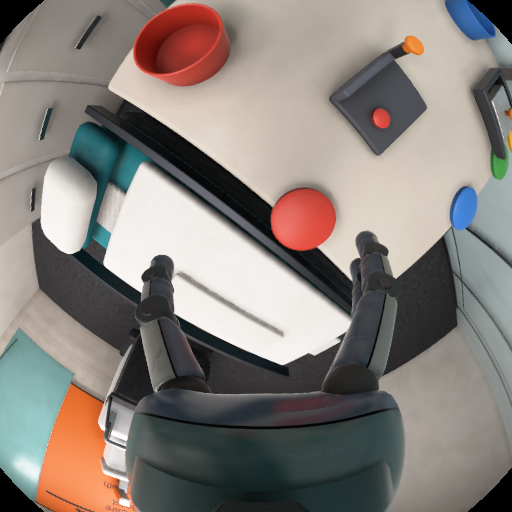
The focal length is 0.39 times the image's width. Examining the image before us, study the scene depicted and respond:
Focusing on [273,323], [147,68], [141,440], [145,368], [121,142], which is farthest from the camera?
[145,368]

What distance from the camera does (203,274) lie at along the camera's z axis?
73.1 centimetres

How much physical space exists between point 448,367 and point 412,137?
3.52 meters

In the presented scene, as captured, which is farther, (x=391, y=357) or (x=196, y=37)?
(x=391, y=357)

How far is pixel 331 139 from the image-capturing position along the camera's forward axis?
20.8 cm

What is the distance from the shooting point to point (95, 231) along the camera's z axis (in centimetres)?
70.9

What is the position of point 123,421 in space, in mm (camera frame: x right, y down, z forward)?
(-1176, 1469, 1057)

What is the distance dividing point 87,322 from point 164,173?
2.66m

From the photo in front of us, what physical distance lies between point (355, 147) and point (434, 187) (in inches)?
6.59

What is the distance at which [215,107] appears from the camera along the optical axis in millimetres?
191

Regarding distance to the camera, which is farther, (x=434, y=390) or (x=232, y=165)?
(x=434, y=390)

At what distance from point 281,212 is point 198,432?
0.801ft

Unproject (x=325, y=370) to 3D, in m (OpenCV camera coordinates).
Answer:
(0.894, 1.473, 2.178)

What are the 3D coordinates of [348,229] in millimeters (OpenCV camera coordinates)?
(138, -39, 274)

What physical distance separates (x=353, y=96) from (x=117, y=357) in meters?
3.31

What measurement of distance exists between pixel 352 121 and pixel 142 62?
0.26 m

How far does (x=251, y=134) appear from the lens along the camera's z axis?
0.21 metres

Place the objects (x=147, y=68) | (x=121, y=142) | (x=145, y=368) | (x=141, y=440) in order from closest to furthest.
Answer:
1. (x=141, y=440)
2. (x=147, y=68)
3. (x=121, y=142)
4. (x=145, y=368)

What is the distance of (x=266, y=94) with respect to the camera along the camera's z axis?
18.2 centimetres

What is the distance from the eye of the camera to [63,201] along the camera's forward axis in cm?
38.6

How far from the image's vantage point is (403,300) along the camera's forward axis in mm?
1478

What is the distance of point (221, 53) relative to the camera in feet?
0.43
